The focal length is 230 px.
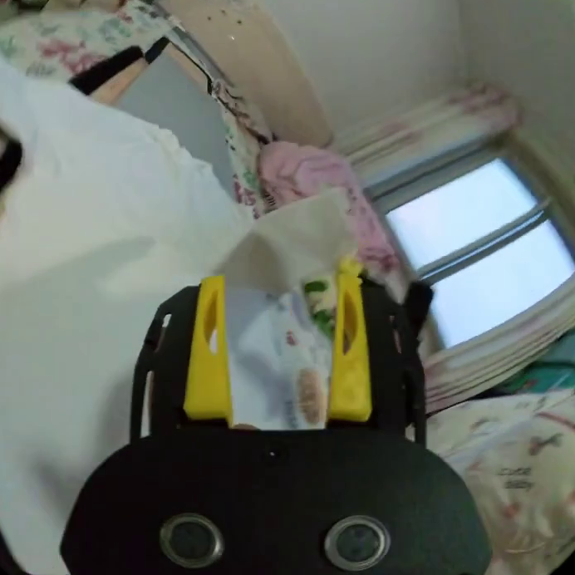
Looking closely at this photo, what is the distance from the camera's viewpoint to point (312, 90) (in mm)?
2089

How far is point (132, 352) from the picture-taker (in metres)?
0.308

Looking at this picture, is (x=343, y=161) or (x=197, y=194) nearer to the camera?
(x=197, y=194)

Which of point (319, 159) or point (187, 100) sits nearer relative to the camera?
point (187, 100)

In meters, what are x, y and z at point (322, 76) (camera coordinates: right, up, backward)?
(0.424, 2.356, -1.954)

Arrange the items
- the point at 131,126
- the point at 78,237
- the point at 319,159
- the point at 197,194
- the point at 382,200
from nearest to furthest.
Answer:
1. the point at 78,237
2. the point at 131,126
3. the point at 197,194
4. the point at 319,159
5. the point at 382,200

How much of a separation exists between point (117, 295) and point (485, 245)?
110.13 inches

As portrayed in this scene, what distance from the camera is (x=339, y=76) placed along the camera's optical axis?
1.959 m

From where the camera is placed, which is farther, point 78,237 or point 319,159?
point 319,159

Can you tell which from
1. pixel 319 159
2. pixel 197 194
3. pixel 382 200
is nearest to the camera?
pixel 197 194

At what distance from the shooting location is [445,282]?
2007 mm

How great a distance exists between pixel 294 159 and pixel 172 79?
0.951m

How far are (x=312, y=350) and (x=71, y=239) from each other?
0.995m

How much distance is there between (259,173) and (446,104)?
2.746 metres

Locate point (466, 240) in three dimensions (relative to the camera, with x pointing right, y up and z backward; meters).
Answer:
(1.860, 0.452, -1.977)

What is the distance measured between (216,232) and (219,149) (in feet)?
1.962

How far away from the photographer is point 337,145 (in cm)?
261.8

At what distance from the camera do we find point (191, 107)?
0.863 meters

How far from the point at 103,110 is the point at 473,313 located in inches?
107.81

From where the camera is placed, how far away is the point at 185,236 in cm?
52.9

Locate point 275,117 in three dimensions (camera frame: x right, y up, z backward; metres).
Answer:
(-0.127, 1.957, -2.262)

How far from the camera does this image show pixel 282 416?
61.5cm

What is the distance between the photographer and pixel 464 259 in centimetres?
195.1
